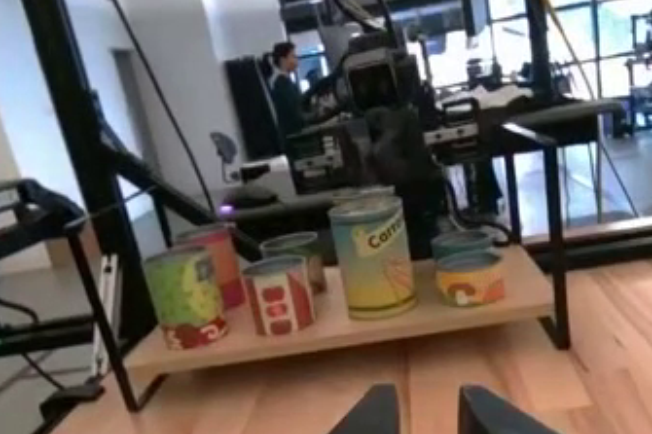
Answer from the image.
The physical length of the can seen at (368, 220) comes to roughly 10.5 centimeters.
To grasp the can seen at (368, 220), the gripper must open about 6.1 centimeters.
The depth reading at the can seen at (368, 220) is 54.6 centimeters.
